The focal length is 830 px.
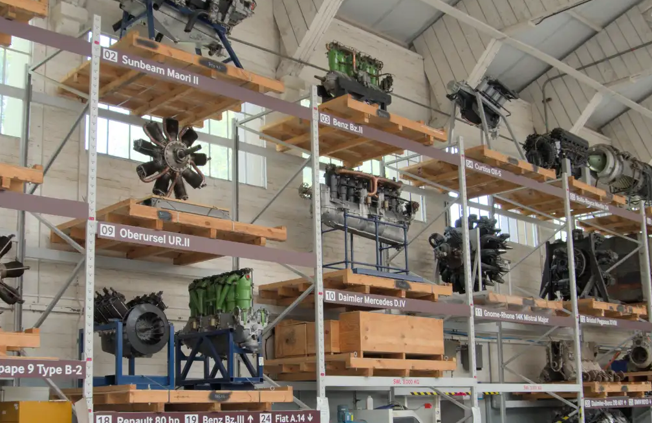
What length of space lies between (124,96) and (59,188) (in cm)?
141

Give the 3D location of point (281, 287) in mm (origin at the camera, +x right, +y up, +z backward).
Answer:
(-625, -1075, -11597)

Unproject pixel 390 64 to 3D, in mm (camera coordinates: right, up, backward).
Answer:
(1185, 2719, -15652)

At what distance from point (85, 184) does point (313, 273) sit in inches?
130

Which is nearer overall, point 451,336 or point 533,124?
point 451,336

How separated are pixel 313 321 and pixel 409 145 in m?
2.96

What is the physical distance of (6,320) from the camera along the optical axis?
9224mm

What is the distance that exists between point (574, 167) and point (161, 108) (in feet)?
29.3

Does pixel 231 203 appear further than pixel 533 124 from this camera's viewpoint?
No

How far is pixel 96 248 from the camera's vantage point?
1017 centimetres

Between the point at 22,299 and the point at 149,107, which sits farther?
the point at 149,107

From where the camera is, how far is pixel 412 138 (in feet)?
42.2

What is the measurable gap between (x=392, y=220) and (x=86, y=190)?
215 inches

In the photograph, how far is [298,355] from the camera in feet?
36.3

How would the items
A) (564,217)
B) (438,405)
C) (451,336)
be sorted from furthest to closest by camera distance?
(564,217), (451,336), (438,405)

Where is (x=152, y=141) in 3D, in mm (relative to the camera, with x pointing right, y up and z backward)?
(-2101, 847, -10010)

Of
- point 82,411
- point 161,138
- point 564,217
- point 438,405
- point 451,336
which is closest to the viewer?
point 82,411

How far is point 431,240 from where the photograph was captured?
1446 cm

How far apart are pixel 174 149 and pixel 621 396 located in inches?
406

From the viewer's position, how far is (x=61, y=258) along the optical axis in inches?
389

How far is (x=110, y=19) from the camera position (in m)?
11.1

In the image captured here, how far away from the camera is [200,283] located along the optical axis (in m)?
10.0

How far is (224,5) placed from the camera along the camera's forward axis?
10.6m
